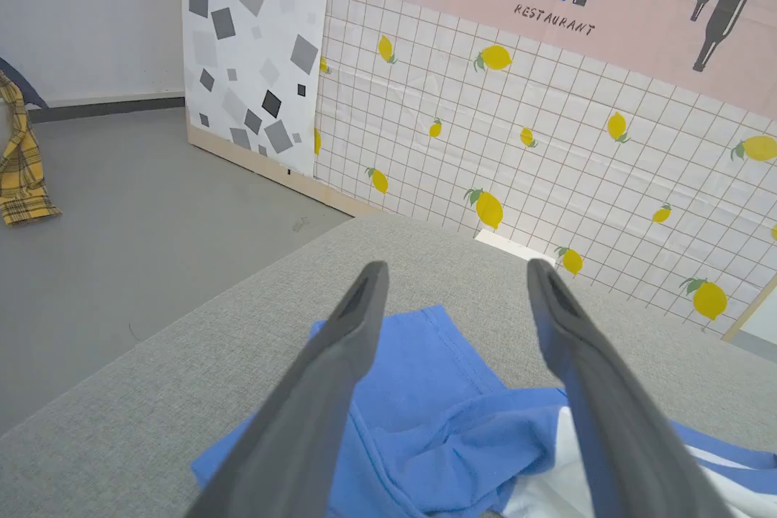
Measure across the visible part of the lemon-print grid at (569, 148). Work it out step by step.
True span ≈ 45.1 cm
Endpoints: (533, 248), (601, 62)
Apparent span = √((601 - 533)² + (248 - 62)²) = 198 px
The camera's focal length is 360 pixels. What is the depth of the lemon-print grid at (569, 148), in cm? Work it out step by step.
Distance = focal length × true span / apparent span = 360 × 45.1 / 198 = 82.0 cm
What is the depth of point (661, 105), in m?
0.726
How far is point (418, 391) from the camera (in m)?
0.236
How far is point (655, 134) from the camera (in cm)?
74.8
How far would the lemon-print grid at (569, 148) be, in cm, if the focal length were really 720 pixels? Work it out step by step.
Distance = focal length × true span / apparent span = 720 × 45.1 / 198 = 164.0 cm
